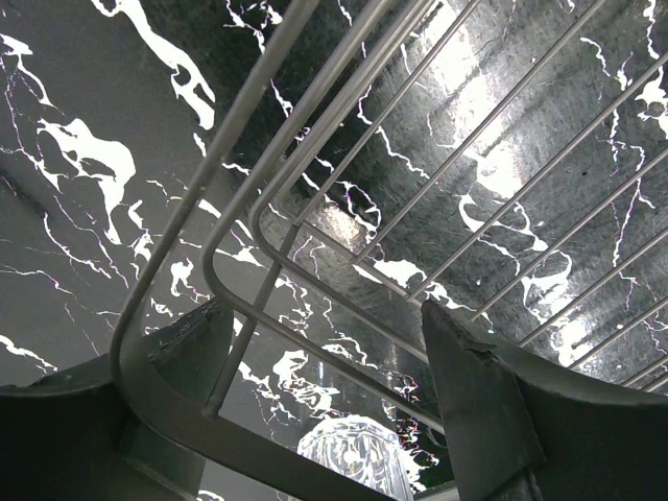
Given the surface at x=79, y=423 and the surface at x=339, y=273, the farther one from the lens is the surface at x=339, y=273.
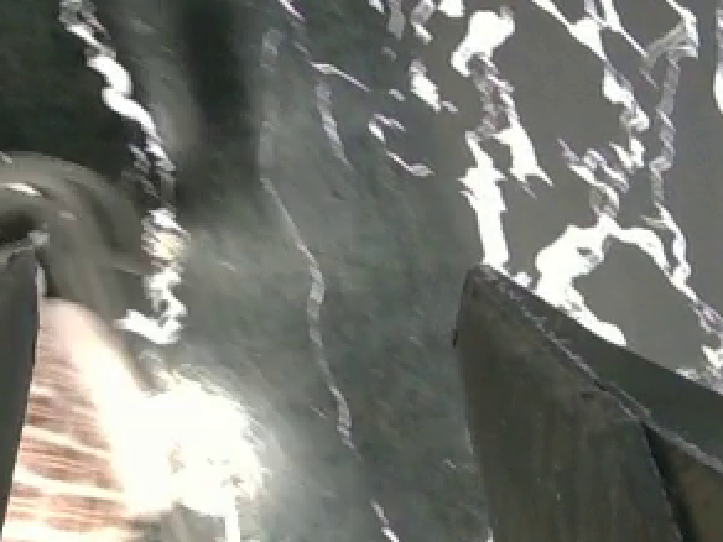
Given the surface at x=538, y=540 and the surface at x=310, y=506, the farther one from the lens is the surface at x=310, y=506.
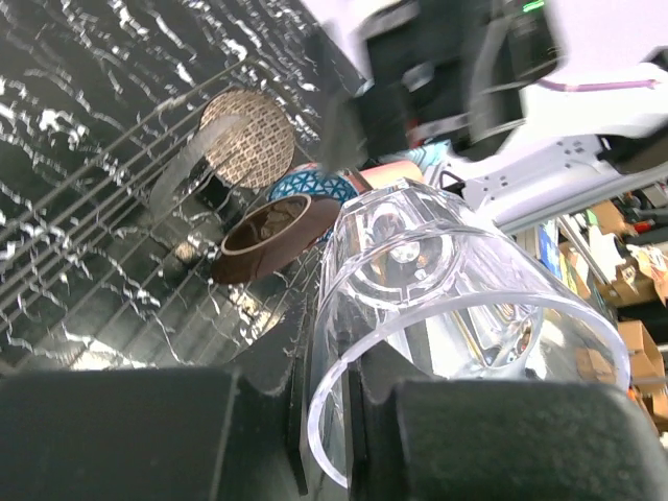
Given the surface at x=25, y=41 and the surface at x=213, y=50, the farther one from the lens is the surface at x=213, y=50.
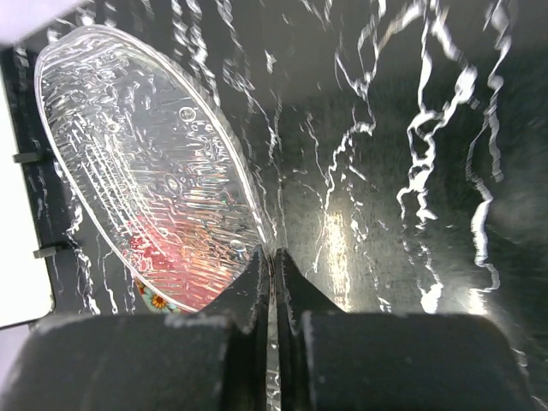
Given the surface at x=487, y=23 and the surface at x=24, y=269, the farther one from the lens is the surface at x=24, y=269.
